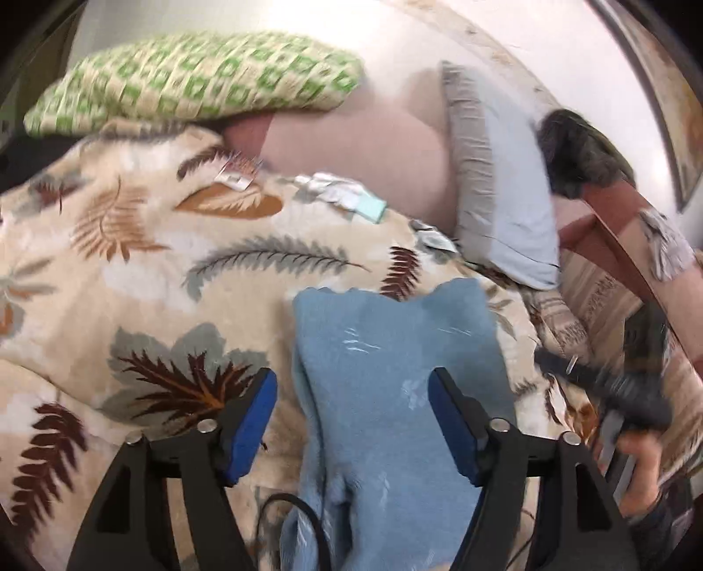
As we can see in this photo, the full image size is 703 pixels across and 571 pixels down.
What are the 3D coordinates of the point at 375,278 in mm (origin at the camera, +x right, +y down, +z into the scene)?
(35, -35, 379)

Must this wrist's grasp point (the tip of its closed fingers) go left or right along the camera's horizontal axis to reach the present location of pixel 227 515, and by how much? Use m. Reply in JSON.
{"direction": "left", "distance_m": 0.028}

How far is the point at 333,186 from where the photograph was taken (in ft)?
1.527

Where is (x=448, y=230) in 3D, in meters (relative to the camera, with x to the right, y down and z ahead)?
(0.224, -0.165, 0.574)

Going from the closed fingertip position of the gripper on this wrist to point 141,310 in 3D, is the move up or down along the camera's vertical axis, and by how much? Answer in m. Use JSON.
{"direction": "up", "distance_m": 0.028}

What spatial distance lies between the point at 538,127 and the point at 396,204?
2.086 ft

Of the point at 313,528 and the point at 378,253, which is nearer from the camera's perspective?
the point at 313,528

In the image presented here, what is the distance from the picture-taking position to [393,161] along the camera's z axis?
487 millimetres

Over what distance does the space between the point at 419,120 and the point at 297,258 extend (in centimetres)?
49.0

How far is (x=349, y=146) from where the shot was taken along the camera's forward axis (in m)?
0.454

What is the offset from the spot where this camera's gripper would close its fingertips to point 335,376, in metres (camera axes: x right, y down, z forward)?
(-0.012, 0.024, 0.079)

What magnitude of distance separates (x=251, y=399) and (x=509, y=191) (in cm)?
58.3

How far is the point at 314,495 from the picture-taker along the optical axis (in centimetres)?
15.3

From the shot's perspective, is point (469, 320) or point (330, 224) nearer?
point (469, 320)

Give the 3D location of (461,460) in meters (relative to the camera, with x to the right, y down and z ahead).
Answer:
(0.037, 0.053, 0.074)

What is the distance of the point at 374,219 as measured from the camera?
0.481 metres

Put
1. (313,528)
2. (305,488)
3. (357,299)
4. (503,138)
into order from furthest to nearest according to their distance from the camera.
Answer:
(503,138) > (357,299) > (305,488) > (313,528)

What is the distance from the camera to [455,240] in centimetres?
53.7

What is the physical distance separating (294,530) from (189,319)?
0.202m

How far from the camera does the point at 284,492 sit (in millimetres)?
166

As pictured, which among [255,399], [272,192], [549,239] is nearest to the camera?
[255,399]

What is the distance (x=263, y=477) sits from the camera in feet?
0.546

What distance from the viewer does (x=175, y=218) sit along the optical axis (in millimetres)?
279

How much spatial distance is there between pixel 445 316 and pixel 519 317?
33.2 centimetres

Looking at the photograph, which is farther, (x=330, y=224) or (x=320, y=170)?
(x=320, y=170)

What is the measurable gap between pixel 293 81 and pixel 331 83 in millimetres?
62

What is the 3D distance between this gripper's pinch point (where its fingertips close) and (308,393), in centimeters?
9.1
